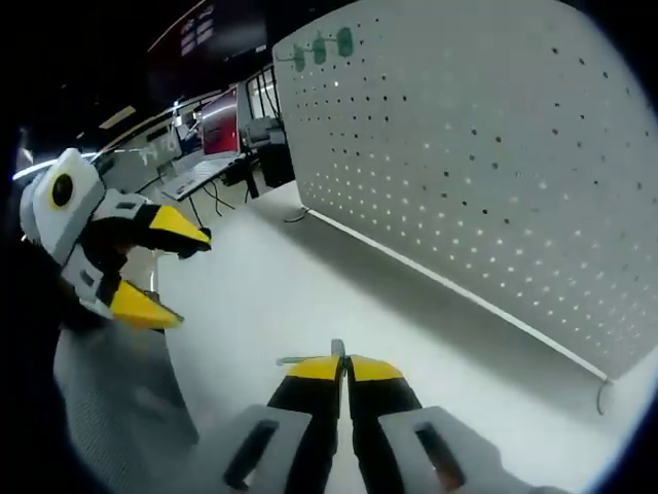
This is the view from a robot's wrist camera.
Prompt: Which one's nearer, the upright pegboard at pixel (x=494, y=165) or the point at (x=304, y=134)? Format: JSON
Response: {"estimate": "upright pegboard at pixel (x=494, y=165)"}

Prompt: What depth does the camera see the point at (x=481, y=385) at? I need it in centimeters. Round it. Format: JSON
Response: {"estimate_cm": 17}

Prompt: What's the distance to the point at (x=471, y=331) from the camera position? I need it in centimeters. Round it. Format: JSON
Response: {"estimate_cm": 22}

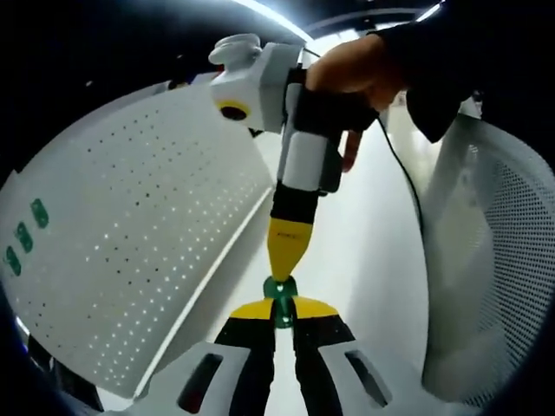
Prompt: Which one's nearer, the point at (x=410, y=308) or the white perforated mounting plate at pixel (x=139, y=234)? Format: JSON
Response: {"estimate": "point at (x=410, y=308)"}

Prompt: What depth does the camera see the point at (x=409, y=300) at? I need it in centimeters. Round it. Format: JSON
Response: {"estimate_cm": 16}

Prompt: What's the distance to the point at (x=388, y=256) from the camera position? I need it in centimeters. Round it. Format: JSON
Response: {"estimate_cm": 22}

